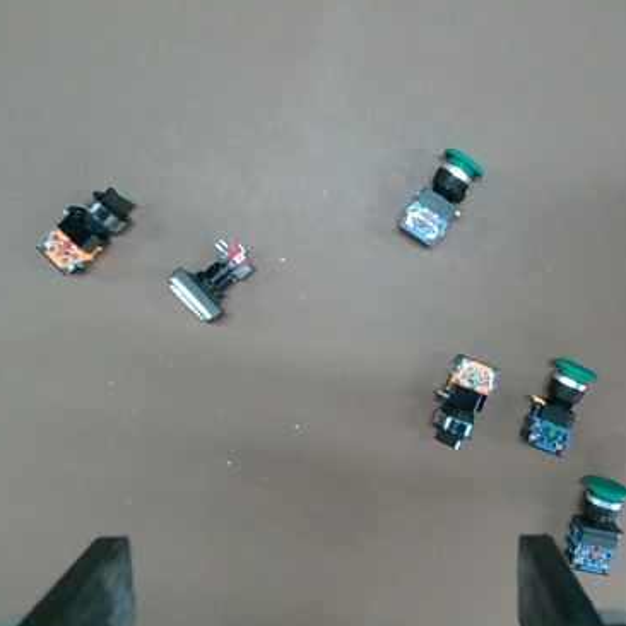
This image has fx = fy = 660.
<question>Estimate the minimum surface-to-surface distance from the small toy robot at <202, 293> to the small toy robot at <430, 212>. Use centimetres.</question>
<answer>13 centimetres</answer>
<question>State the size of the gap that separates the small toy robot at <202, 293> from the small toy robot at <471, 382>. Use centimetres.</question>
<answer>19 centimetres</answer>
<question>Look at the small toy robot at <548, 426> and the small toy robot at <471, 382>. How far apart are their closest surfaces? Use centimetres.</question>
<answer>4 centimetres</answer>
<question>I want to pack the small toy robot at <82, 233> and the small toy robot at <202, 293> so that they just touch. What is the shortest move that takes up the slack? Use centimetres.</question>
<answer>6 centimetres</answer>
